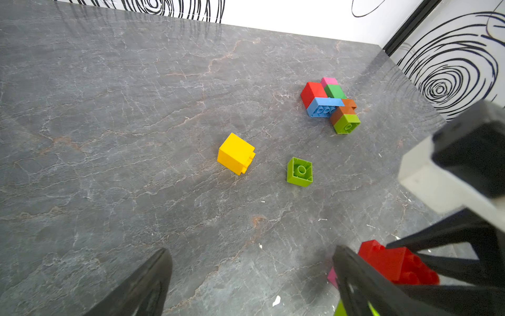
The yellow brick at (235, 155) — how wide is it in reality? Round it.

About 0.04 m, judging by the image.

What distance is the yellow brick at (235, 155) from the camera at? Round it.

Estimated at 0.23 m.

